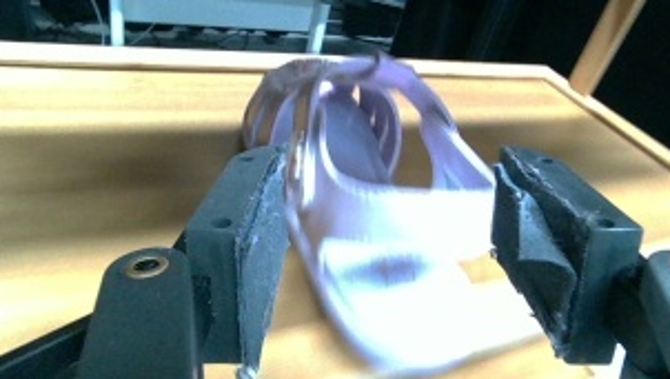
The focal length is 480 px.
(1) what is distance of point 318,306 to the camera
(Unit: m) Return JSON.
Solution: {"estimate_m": 0.174}
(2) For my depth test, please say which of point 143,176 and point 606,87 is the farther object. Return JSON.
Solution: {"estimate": "point 606,87"}
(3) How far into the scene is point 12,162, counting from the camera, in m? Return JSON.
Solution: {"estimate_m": 0.199}
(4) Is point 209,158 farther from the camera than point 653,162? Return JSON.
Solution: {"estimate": false}
